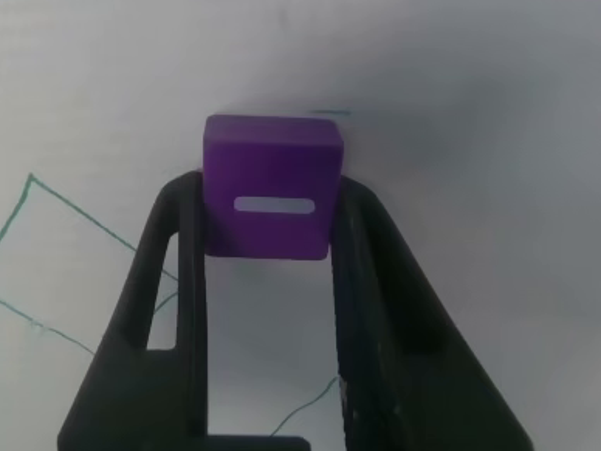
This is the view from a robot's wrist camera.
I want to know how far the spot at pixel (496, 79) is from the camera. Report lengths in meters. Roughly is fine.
0.12 m.
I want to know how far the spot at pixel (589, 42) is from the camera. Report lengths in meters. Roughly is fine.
0.12 m.
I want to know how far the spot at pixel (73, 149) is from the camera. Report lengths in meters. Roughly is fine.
0.12 m.
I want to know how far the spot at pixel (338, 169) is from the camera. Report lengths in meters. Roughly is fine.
0.11 m.
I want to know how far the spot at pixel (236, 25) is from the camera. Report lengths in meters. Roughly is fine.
0.11 m.
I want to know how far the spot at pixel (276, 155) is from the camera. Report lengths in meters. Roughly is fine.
0.11 m.
